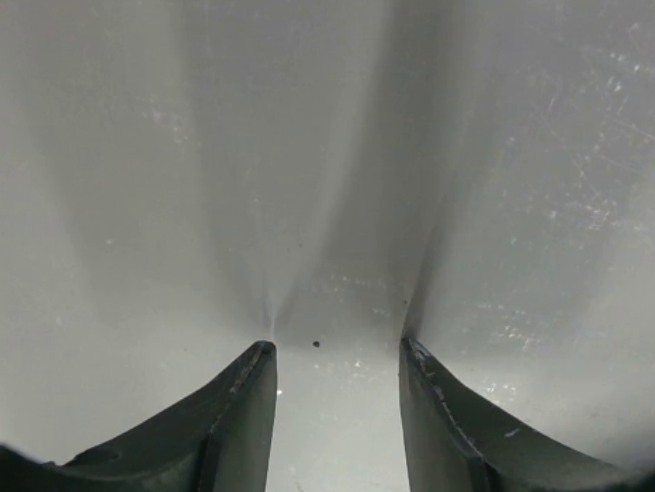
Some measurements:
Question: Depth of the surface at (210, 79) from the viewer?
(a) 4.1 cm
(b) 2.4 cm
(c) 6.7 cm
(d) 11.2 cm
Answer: d

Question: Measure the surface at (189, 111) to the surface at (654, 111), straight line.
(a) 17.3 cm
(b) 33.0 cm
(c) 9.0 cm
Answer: c

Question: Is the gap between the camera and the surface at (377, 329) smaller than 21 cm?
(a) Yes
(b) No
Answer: a

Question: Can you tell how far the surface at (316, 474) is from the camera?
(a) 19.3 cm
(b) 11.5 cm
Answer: a

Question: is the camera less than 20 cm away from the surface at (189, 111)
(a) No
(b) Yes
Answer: b

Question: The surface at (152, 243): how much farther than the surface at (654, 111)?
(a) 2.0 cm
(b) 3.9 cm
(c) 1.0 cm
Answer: b

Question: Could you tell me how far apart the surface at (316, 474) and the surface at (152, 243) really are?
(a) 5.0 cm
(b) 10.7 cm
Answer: b

